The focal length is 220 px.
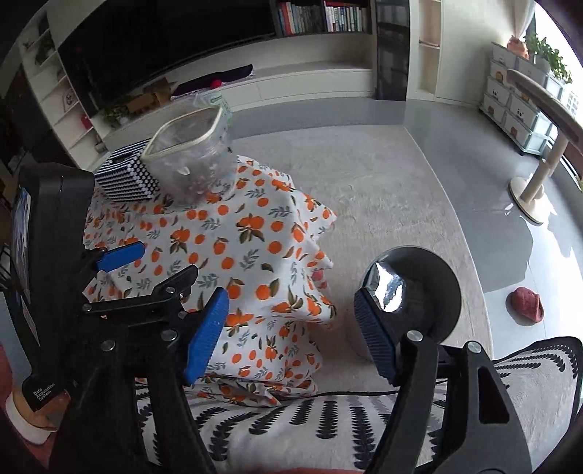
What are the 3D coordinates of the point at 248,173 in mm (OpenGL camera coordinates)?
(-85, 123, -437)

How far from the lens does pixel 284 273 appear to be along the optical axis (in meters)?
0.312

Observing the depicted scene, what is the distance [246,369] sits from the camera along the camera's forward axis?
0.337m

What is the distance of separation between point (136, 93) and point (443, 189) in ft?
8.789

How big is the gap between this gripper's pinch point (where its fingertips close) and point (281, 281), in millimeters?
179

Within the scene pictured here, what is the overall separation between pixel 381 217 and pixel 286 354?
1.952 feet

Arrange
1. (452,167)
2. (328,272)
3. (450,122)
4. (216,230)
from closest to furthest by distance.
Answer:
(216,230) → (328,272) → (452,167) → (450,122)

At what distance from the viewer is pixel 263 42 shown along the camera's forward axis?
1356 mm

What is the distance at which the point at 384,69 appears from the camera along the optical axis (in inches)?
46.68

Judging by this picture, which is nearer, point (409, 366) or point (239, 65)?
point (409, 366)

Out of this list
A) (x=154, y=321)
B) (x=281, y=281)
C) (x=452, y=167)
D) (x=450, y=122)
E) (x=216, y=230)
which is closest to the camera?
(x=154, y=321)

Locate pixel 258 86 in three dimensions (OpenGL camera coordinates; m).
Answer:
(-0.244, 1.120, -1.426)

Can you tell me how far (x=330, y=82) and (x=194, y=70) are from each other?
1235mm

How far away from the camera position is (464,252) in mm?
658

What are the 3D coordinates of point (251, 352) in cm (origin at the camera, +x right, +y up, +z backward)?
(-6.8, -20.4, -34.8)

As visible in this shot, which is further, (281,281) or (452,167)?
(452,167)

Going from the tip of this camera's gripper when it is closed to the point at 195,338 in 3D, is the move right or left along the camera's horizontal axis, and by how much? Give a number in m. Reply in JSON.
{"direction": "left", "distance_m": 0.040}

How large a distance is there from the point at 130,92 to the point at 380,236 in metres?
2.563

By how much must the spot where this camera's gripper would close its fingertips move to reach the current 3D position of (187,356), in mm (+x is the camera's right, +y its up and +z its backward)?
(-41, -10, 59)

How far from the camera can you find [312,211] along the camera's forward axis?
1.453ft

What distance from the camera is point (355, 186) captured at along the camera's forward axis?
0.906 meters

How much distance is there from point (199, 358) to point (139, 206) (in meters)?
0.511

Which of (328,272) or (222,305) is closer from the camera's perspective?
(222,305)

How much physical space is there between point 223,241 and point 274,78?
5.097ft

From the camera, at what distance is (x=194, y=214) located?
1.269 ft

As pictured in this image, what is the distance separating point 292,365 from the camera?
45.8cm

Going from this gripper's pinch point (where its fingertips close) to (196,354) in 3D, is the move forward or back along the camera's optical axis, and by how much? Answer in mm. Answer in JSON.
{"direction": "back", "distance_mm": 54}
